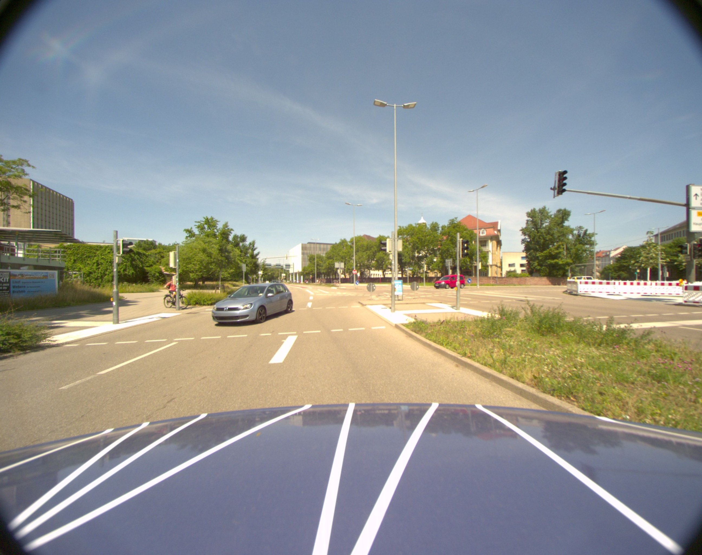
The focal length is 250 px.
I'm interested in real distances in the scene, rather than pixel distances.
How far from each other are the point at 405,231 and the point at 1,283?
7364 cm

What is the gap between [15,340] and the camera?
5644 mm

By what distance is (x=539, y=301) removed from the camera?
49.4 feet

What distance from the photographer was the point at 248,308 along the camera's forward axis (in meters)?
8.70

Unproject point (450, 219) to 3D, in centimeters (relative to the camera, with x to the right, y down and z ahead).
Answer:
(2788, -1716, 7001)

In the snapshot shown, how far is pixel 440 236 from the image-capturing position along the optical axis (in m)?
70.6

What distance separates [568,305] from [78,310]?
2589 cm

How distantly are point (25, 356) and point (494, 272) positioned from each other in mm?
88868

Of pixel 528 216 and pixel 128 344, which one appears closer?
pixel 128 344

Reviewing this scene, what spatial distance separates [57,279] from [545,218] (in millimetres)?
94634

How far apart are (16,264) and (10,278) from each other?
1893 mm

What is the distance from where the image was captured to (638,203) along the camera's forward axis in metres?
12.4

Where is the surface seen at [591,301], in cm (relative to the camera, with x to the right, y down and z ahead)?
(1481, 133, 1528)

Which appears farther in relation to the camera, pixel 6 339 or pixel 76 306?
pixel 76 306

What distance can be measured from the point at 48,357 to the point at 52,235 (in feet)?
211

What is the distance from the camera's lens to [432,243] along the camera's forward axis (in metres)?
70.9

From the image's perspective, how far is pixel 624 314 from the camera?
1011 centimetres

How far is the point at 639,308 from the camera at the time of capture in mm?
11640

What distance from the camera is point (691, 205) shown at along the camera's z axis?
12.6 metres

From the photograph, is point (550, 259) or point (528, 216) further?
point (528, 216)

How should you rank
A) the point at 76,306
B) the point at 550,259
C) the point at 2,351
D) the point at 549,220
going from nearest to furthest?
1. the point at 2,351
2. the point at 76,306
3. the point at 550,259
4. the point at 549,220

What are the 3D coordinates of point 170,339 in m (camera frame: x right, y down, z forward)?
(-5.59, 1.81, 7.57)

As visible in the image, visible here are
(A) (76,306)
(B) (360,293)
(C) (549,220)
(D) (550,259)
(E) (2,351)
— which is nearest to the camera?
(E) (2,351)
